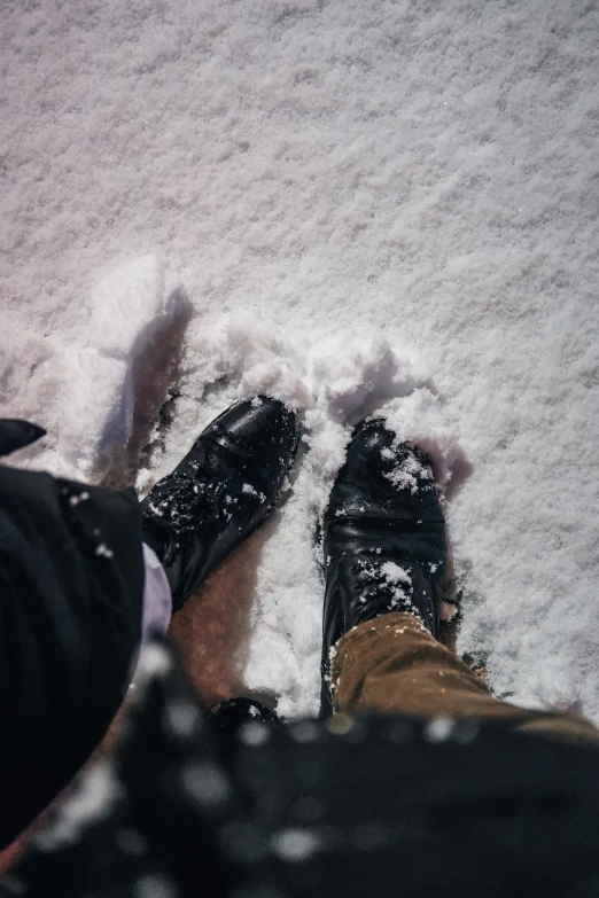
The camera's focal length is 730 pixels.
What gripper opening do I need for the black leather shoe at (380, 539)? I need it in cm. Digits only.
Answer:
10.2
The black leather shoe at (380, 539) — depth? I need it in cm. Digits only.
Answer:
62.4
